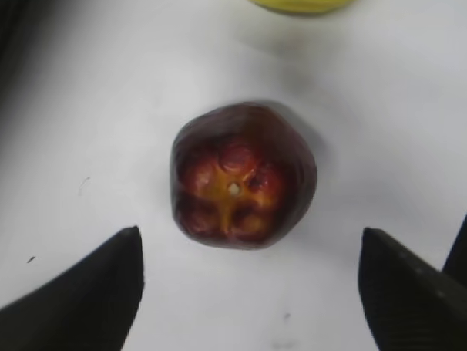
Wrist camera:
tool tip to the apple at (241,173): 3 cm.
